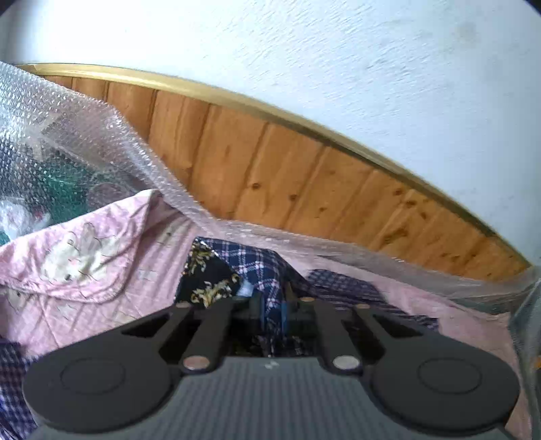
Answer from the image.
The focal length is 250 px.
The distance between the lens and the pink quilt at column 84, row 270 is 9.8 inches.
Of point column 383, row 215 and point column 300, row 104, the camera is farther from point column 383, row 215.
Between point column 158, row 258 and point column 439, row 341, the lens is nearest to point column 439, row 341.
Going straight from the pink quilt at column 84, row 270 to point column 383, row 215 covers 19.7 inches.
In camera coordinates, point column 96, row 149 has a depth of 13.0 inches.
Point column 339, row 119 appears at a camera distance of 13.9 inches.
